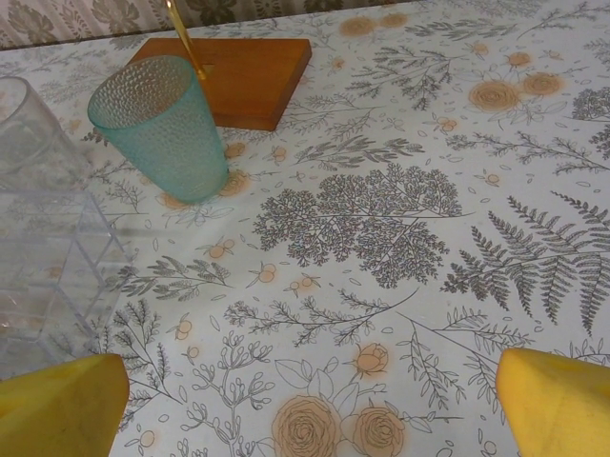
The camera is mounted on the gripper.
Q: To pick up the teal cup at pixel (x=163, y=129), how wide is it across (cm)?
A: Roughly 6.9 cm.
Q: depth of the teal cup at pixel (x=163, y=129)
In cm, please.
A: I'd estimate 24.0 cm.
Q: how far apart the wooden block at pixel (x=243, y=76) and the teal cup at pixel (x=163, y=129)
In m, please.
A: 0.166 m or so.
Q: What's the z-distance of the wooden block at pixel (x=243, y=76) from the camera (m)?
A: Approximately 0.376 m.
